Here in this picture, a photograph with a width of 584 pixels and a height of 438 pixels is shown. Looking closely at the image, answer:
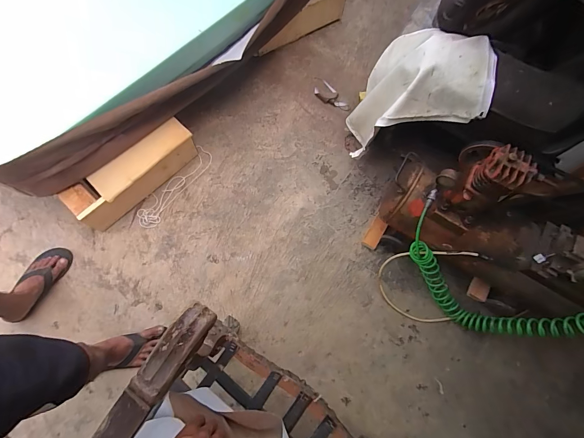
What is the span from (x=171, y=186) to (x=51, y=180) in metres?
0.377

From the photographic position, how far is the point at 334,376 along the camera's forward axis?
41.97 inches

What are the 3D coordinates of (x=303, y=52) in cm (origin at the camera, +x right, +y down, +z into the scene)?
(5.4, -74.7, 140.9)

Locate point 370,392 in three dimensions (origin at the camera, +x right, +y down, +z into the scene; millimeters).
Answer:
(263, 584, 1054)

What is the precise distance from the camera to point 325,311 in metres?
1.130

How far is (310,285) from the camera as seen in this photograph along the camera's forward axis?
115.1 centimetres

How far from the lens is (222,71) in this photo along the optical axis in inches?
42.79

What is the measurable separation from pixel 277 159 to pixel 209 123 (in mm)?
320

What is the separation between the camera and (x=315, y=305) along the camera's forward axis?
113.3 cm

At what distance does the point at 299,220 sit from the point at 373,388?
0.638 meters

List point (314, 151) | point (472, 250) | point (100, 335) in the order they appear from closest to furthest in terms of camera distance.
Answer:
point (472, 250)
point (100, 335)
point (314, 151)

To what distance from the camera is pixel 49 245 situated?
43.97 inches

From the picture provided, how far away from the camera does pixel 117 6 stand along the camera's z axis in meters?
1.026

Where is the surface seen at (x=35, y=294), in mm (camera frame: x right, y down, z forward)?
(-802, 237, 980)

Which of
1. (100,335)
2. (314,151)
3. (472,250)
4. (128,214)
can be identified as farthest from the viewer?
(314,151)

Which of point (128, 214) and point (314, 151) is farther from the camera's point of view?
point (314, 151)

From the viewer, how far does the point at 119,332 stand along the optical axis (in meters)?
1.052

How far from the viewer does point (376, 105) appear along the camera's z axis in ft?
3.538

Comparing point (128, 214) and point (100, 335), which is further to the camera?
point (128, 214)

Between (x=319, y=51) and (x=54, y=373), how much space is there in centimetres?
145.9

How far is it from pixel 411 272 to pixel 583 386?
0.676m

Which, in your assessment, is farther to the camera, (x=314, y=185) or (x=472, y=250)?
(x=314, y=185)

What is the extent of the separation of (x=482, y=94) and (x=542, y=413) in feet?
3.427
